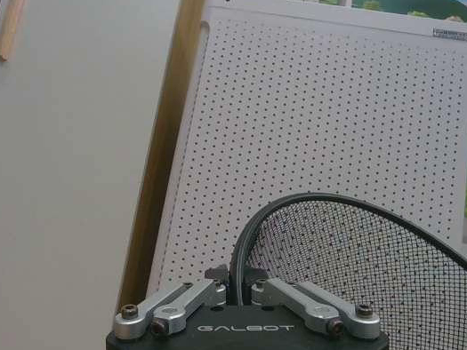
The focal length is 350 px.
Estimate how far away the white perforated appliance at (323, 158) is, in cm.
61.4
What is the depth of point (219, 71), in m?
0.654
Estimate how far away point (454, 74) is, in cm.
63.7
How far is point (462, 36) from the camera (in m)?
0.648
